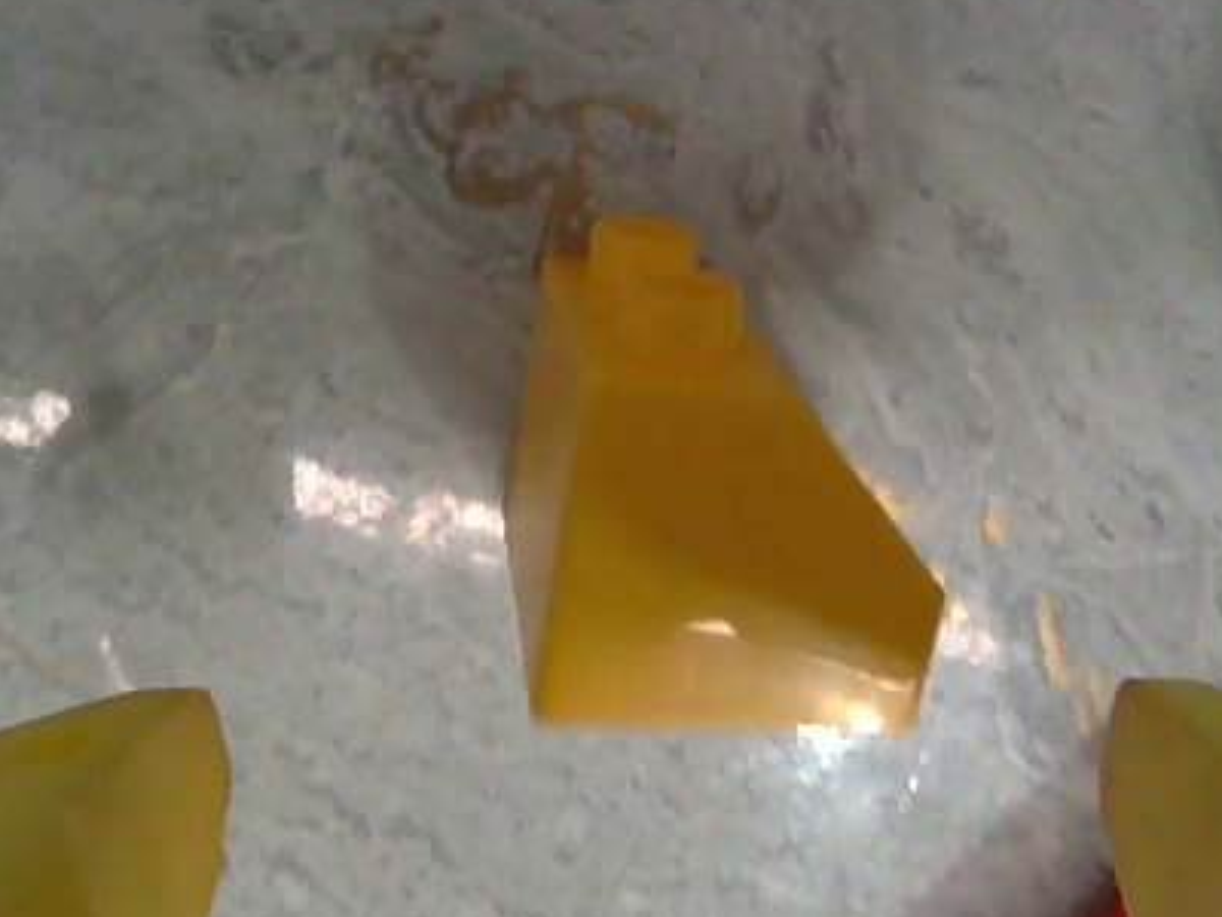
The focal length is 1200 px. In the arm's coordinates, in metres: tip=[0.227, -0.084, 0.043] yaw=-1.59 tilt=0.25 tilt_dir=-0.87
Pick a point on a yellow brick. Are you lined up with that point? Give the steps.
Yellow brick: pixel (704, 545)
Where the gripper would land: (658, 752)
Offset right in the picture ≈ 0.004 m
Offset up in the picture ≈ 0.018 m
Picture right, in the arm's axes = (cos(yaw), sin(yaw)) = (cos(-1.59), sin(-1.59)) = (-0.019, -1.000)
Picture up, in the arm's axes = (-sin(yaw), cos(yaw)) = (1.000, -0.019)
Move = offset right * picture right + offset up * picture up = 0.004 * (-0.019, -1.000) + 0.018 * (1.000, -0.019) = (0.018, -0.004) m
New position = tip + move = (0.227, -0.084) + (0.018, -0.004) = (0.245, -0.088) m
Length of the move = sqrt(0.018^2 + (-0.004)^2) = 0.018 m
Lined up (within 0.02 m)? 0.018 < 0.02, so yes
